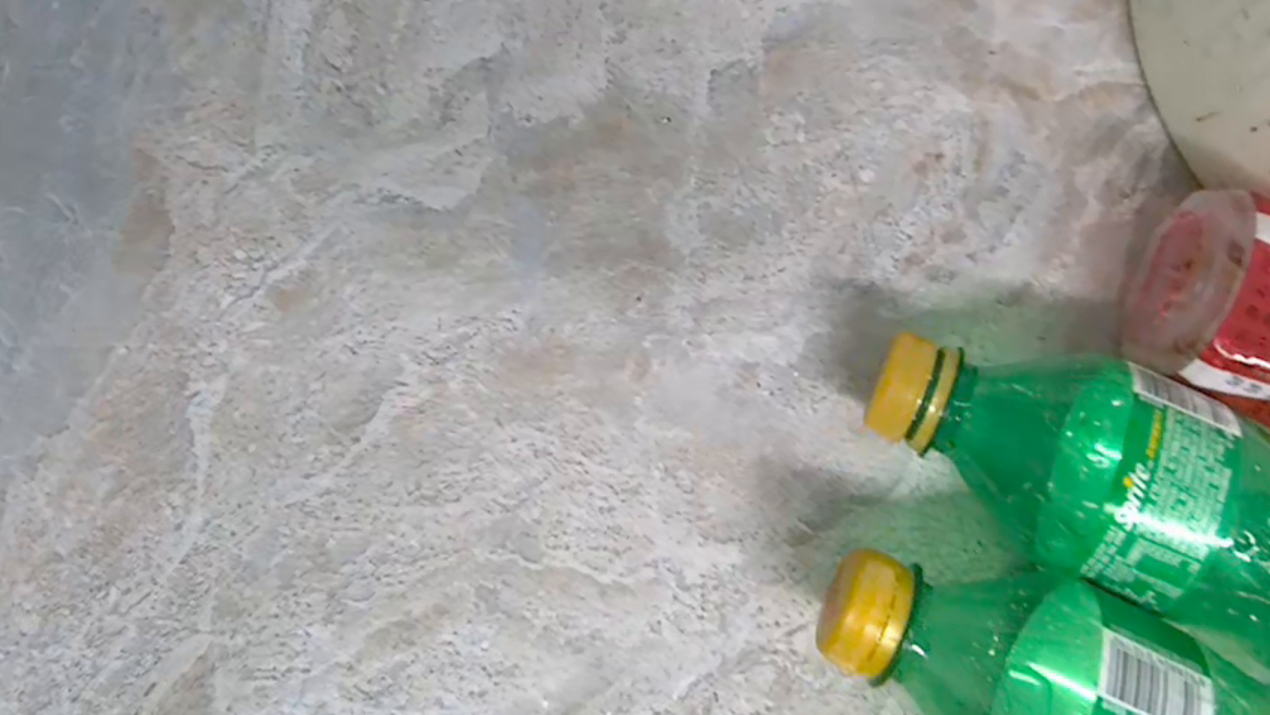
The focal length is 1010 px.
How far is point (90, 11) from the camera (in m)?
0.317
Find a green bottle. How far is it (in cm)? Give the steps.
Pixel: (1144, 493)
Edges: (1121, 596), (1211, 402)
Size in pixels = sqrt((1211 - 1121)**2 + (596 - 402)**2) = 214 px
True size ~ 5.5 cm
Distance = focal length * true size / size in pixels = 1010 * 5.5 / 214 = 26.0 cm
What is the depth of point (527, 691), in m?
0.287
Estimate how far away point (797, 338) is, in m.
0.325
